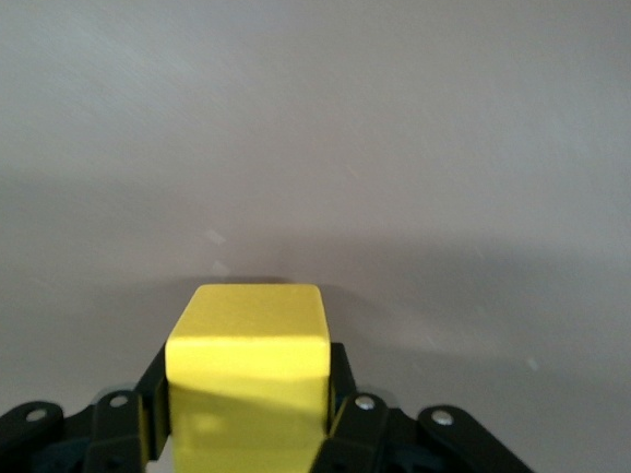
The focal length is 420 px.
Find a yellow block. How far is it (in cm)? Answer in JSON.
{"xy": [247, 369], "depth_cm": 12.2}
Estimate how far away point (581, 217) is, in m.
0.180
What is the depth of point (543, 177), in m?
0.179
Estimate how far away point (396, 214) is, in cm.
18.3
